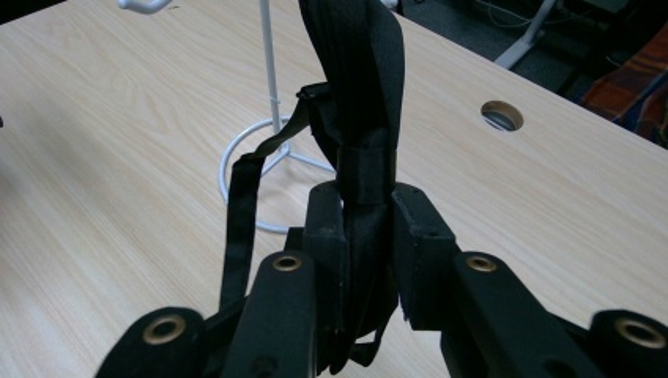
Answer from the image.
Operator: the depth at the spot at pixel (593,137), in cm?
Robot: 38.4 centimetres
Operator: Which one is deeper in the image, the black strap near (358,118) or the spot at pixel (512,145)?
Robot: the spot at pixel (512,145)
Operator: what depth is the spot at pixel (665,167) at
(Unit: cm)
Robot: 36.8 centimetres
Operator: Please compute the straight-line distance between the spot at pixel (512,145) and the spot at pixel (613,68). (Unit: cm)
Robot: 74.4 centimetres
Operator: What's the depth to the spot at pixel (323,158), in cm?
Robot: 34.8 centimetres
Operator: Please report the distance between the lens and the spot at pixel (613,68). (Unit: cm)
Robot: 85.2 centimetres
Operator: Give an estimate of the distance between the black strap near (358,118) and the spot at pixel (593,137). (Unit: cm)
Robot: 41.6 centimetres
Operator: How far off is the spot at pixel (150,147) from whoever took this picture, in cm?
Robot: 34.3 centimetres
